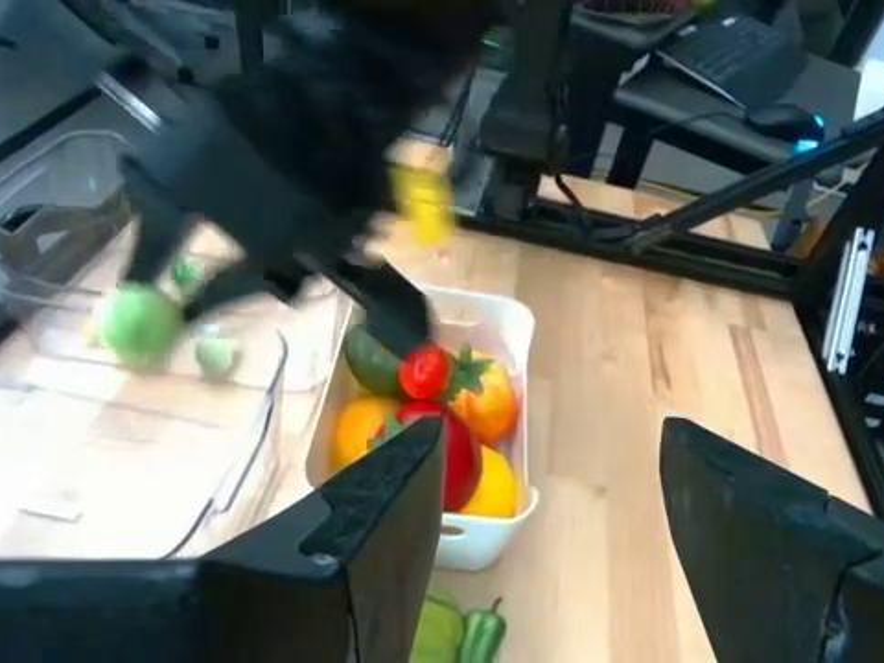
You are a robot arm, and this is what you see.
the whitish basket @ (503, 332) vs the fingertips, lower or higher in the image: higher
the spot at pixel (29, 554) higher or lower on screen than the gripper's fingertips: lower
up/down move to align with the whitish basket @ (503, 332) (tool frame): 4 inches down
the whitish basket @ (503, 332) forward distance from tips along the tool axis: 14 inches
